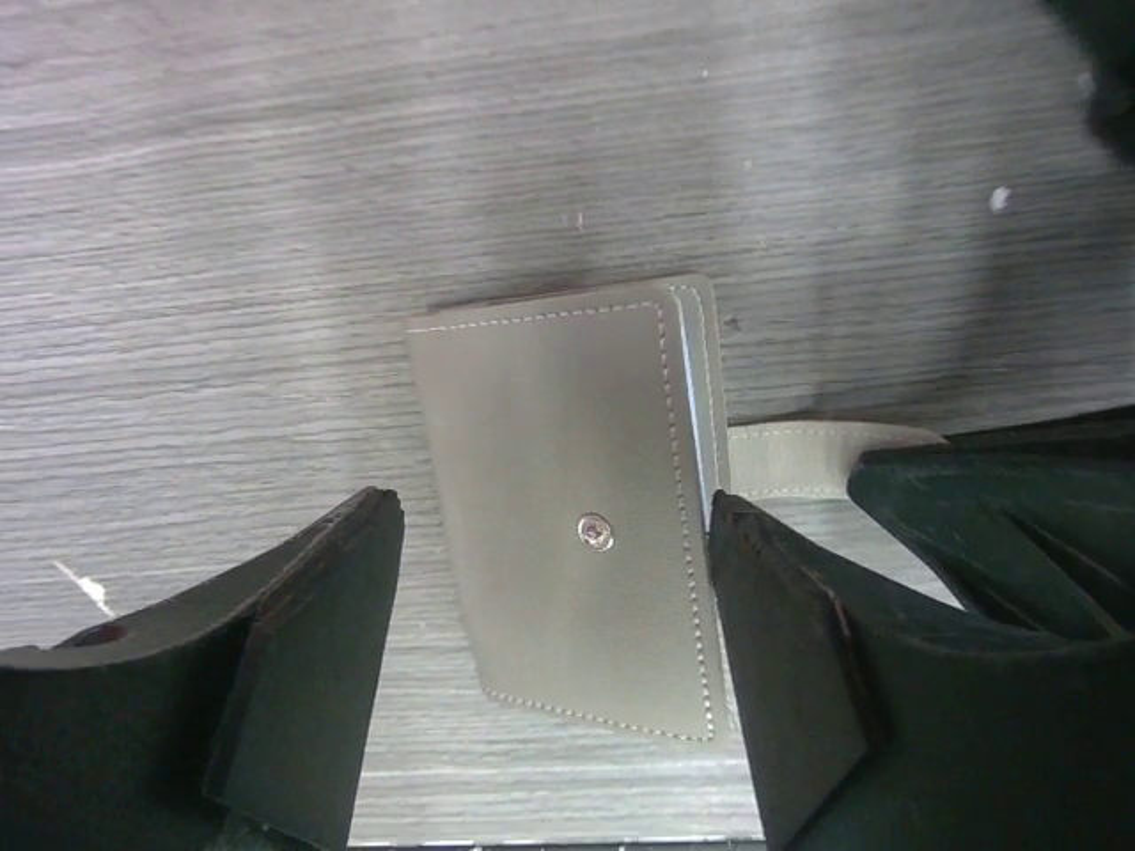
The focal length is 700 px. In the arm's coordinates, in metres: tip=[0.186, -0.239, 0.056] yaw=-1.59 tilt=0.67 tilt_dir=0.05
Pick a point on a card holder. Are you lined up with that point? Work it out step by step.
Card holder: at (573, 406)
Where the gripper would land if lowered straight down: (558, 491)
Gap right in the image: about 0.004 m
Gap up in the image: about 0.021 m
Image right, in the arm's axes = (cos(yaw), sin(yaw)) = (cos(-1.59), sin(-1.59)) = (-0.019, -1.000)
Image up, in the arm's axes = (-sin(yaw), cos(yaw)) = (1.000, -0.019)
Move = gap right * image right + gap up * image up = 0.004 * (-0.019, -1.000) + 0.021 * (1.000, -0.019) = (0.021, -0.004) m
Target = tip + move = (0.186, -0.239) + (0.021, -0.004) = (0.207, -0.243) m
Distance to move = sqrt(0.021^2 + (-0.004)^2) = 0.021 m
Lined up (within 0.02 m)? 0.021 >= 0.02, so no
